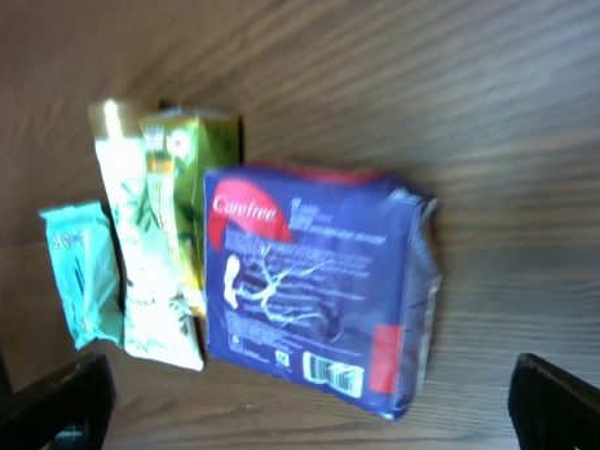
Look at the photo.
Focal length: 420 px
(1) Depth-wise, the point at <35, 291> or the point at <435, 38>: which comes first?
Solution: The point at <435, 38>
(2) Depth-wise, the point at <436, 204> or the point at <305, 422>: which comes first?
Solution: The point at <436, 204>
(3) Depth-wise, the point at <294, 31> or the point at <203, 349>: which comes first?
Solution: The point at <294, 31>
(4) distance camera the point at <279, 405>
(Unit: inches) A rough figure will do. Write numbers in words.
Solution: Twelve inches
(5) How far is the point at <436, 204> to the point at <279, 405>? (Unit: inches) A rough figure will do. Write numbers in words.
Solution: Eight inches
